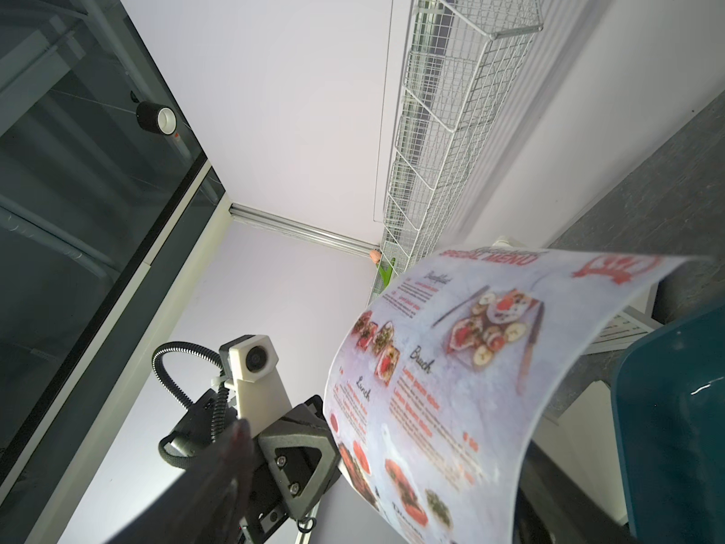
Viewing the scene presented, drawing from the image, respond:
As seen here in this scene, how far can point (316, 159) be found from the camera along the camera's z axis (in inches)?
29.38

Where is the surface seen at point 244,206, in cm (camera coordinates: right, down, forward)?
(-41.6, -21.7, 107.8)

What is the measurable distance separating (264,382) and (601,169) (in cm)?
60.7

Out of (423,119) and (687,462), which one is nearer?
(687,462)

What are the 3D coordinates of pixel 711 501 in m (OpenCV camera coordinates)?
(0.308, 0.189, 0.265)

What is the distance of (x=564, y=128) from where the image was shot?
1.566 ft

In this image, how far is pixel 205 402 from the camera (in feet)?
0.941

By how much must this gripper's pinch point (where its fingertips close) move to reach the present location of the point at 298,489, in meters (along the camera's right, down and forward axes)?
(-0.049, 0.099, 0.130)

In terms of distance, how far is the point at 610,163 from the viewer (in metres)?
0.496

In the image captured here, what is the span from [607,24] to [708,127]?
17.1cm

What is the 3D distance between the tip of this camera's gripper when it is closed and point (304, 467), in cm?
16.6

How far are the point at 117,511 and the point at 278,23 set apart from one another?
41.17 inches

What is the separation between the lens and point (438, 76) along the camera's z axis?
1.593 ft

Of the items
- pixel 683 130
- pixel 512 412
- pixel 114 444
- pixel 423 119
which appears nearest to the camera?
pixel 512 412

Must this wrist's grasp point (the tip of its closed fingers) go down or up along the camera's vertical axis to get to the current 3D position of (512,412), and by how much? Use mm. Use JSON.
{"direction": "up", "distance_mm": 21}

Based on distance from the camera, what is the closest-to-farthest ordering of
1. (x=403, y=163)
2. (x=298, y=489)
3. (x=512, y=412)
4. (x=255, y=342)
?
(x=512, y=412), (x=298, y=489), (x=255, y=342), (x=403, y=163)

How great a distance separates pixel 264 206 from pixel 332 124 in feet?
1.587

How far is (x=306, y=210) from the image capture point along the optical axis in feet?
3.144

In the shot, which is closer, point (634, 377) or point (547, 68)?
point (634, 377)

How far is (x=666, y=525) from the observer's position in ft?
0.858

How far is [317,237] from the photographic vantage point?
1050 mm

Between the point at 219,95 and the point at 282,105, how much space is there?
15.8 centimetres

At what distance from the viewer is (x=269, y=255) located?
104.7 centimetres

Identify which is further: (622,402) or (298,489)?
(622,402)

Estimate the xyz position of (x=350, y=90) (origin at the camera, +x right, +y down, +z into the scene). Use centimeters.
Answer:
(-2.2, -31.2, 55.4)

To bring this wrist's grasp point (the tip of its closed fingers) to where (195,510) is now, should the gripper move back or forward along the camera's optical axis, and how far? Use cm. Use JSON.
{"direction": "back", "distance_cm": 3.0}

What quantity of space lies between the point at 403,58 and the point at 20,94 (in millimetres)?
2181
